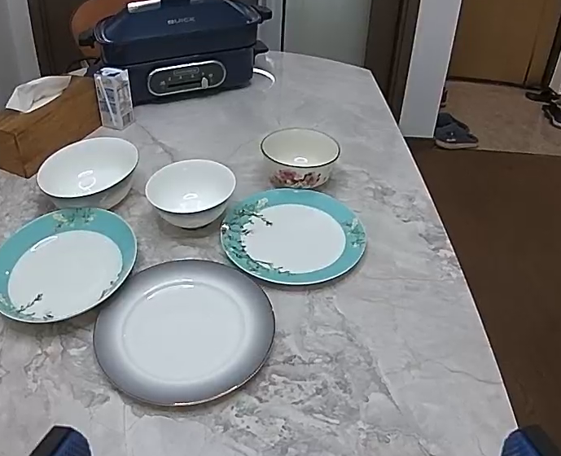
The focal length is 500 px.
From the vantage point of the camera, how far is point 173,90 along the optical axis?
95.5 cm

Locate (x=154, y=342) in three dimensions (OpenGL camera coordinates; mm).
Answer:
(-140, -124, -529)

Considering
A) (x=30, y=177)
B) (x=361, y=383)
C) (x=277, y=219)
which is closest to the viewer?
(x=361, y=383)

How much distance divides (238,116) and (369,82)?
0.338 metres

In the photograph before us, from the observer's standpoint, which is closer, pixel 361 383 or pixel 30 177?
pixel 361 383

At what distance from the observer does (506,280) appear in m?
1.696

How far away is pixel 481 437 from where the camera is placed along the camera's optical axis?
17.74 inches

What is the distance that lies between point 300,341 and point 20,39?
1.947m

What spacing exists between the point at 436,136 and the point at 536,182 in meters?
0.554

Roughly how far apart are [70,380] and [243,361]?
194 millimetres

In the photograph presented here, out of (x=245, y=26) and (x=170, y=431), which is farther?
(x=245, y=26)

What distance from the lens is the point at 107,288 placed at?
58.8 cm

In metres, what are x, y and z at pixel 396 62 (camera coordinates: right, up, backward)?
(0.516, 0.758, -2.134)

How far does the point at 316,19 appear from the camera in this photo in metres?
2.143

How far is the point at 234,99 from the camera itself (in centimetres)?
99.7

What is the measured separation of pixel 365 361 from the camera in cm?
52.6

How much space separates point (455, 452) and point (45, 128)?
2.577ft

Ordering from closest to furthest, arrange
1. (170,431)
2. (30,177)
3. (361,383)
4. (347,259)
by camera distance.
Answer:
(170,431)
(361,383)
(347,259)
(30,177)

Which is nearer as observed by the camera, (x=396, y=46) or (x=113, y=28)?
(x=113, y=28)

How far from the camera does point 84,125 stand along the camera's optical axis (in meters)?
0.874

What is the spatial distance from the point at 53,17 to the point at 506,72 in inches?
112.92

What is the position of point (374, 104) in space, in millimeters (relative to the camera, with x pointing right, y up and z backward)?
(192, 259, -1006)

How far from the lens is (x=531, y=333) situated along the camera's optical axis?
1.509 metres
